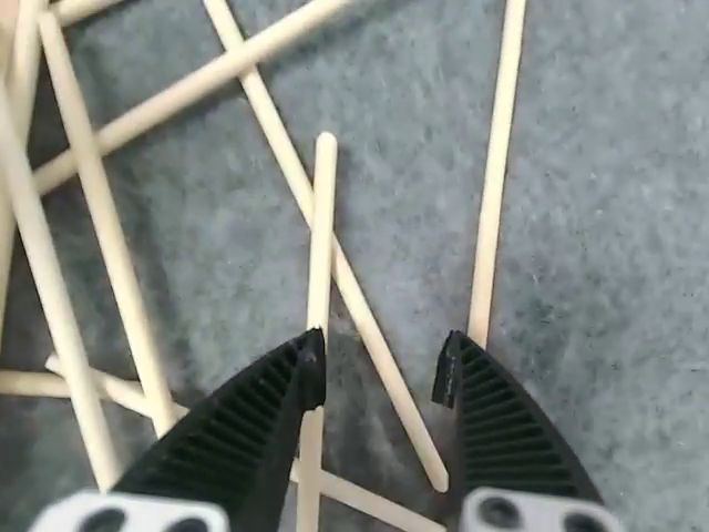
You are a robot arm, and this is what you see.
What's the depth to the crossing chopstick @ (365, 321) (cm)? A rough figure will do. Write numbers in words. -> fifteen centimetres
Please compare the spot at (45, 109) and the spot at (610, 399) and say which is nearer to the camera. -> the spot at (45, 109)
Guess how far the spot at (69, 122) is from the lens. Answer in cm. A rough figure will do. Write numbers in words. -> fourteen centimetres
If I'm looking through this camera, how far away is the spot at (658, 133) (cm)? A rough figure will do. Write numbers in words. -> seventeen centimetres
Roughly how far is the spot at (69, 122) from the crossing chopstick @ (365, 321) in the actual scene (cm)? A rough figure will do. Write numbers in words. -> ten centimetres
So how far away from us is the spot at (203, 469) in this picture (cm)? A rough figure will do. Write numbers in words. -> eight centimetres
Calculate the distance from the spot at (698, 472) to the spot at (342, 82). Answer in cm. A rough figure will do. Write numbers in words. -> eighteen centimetres
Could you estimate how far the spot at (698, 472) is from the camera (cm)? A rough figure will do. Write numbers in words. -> seventeen centimetres
